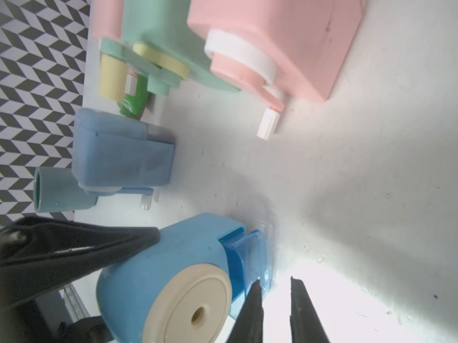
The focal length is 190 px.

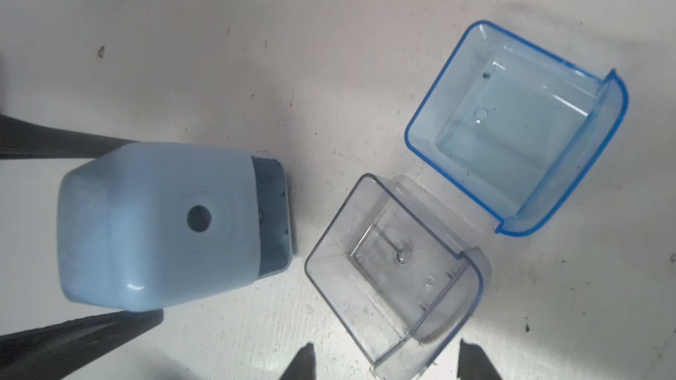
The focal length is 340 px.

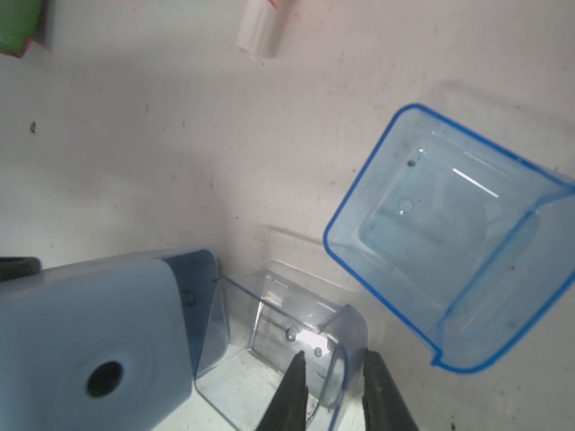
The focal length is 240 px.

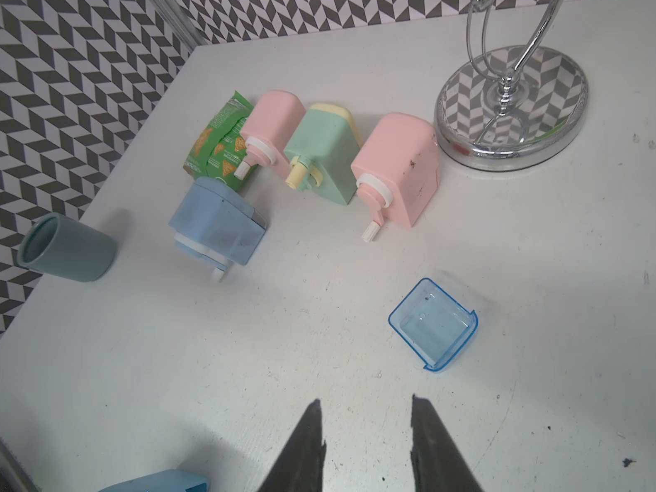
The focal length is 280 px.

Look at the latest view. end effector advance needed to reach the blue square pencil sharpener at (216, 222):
194 mm.
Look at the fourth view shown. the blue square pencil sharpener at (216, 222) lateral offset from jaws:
Left by 130 mm.
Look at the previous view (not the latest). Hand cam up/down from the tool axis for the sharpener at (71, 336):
Up.
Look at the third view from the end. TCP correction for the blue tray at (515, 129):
Right by 56 mm / up by 39 mm.
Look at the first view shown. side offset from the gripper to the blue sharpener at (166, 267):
Left by 58 mm.
